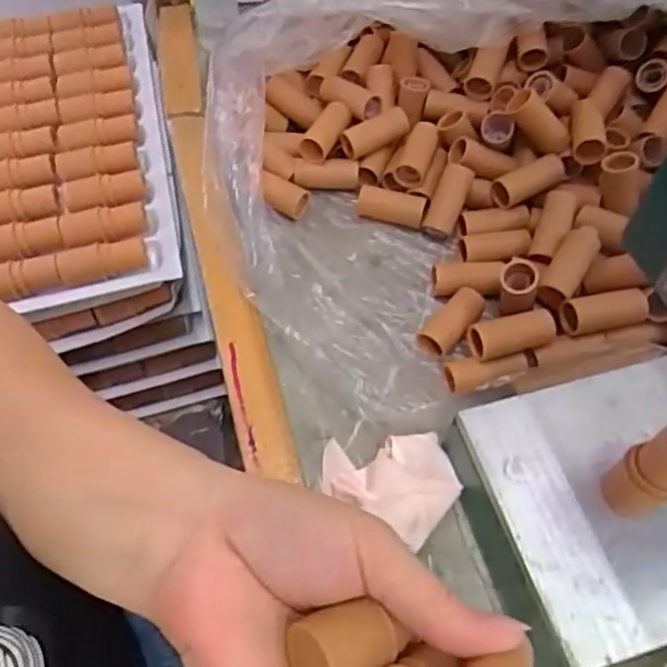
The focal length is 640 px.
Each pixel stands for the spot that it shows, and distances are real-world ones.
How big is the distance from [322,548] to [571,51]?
0.411 meters

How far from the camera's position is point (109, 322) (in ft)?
1.549

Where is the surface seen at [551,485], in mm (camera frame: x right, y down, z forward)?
(100, 70, 293)

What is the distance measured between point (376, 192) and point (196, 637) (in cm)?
31.8

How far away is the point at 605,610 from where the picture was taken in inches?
10.42

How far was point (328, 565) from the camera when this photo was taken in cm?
20.4

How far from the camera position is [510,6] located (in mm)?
381

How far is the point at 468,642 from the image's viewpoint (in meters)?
0.194

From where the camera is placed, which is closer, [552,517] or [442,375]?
[552,517]

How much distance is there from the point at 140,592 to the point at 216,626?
0.030 m

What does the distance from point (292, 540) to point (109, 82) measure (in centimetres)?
43.5

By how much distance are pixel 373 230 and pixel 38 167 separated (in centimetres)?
24.9

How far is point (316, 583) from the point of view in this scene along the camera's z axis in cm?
20.6

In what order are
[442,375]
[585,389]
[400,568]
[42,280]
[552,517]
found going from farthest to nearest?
[42,280] > [442,375] > [585,389] > [552,517] > [400,568]

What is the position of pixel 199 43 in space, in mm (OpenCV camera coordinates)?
(-117, -252, 553)

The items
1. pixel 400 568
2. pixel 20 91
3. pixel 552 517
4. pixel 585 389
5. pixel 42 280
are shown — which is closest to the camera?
pixel 400 568

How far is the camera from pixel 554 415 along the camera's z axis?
310mm

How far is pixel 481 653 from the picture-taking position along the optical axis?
0.193m

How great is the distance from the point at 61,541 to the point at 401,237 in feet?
0.961

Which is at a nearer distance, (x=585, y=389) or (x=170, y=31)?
(x=585, y=389)

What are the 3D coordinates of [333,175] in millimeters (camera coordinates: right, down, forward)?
(0, -112, 450)

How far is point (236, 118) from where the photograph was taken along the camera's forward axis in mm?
420

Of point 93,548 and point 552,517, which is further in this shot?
point 552,517
